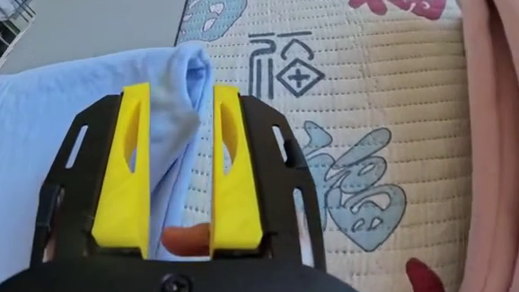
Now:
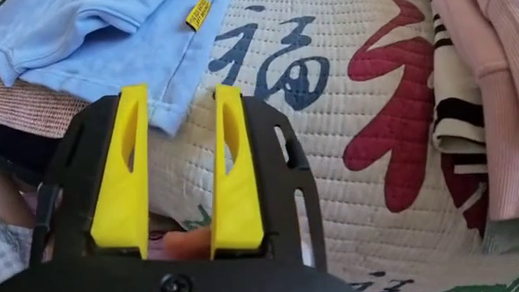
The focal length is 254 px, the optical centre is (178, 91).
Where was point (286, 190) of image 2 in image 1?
on the gripper
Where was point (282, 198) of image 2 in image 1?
on the gripper
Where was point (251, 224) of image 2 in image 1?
on the gripper
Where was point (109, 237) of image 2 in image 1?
on the gripper
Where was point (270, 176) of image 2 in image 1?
on the gripper
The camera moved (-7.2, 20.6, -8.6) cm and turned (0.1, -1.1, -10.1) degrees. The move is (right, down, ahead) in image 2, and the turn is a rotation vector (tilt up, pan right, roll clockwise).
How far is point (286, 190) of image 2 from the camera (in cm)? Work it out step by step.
In image 1: it moves with the camera, so can't triangulate
Depth: about 7.0 cm
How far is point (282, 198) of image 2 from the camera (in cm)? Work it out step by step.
In image 1: it moves with the camera, so can't triangulate
Depth: about 6.8 cm
